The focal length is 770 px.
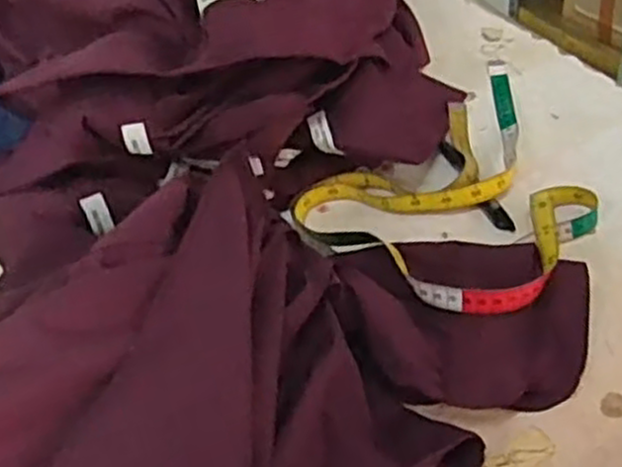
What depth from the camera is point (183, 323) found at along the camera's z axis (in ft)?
1.394

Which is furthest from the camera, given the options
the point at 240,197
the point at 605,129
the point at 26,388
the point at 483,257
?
the point at 605,129

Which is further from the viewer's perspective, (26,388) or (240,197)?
(240,197)

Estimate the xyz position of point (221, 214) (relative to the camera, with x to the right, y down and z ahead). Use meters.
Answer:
(-0.048, -0.012, 0.457)

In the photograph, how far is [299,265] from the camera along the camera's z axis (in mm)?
476

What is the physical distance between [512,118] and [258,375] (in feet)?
1.293

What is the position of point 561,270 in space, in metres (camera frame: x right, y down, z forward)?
(0.180, 0.027, 0.528)

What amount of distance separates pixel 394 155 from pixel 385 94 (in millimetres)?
61

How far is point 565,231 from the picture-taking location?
1.880 feet

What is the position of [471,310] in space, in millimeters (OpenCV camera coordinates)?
(106, 50, 492)

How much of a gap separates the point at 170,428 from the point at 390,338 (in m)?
0.144

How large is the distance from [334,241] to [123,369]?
222mm

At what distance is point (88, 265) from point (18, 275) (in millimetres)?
135

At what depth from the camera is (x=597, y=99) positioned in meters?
0.694

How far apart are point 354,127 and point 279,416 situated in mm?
281

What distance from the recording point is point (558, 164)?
640 millimetres

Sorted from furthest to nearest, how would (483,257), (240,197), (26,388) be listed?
1. (483,257)
2. (240,197)
3. (26,388)

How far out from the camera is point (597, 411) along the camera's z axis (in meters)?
0.471

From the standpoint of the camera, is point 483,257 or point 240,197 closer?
point 240,197

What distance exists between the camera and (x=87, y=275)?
0.438m

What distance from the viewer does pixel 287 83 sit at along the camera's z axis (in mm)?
607

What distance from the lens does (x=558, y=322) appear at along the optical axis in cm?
50.4

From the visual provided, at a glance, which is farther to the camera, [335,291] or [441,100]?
[441,100]
